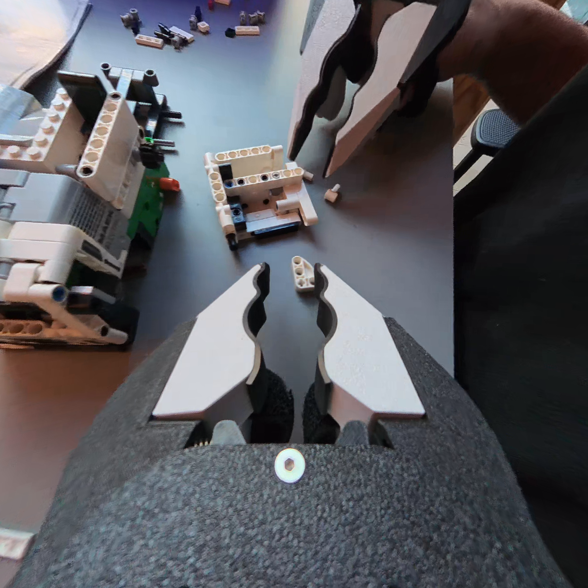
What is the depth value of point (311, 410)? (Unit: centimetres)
14.1cm
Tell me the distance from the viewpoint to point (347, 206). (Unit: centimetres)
19.4cm
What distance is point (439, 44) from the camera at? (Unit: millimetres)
140mm
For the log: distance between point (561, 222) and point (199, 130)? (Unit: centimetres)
25.8cm
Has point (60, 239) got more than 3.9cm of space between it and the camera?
yes
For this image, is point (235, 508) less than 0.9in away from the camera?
no
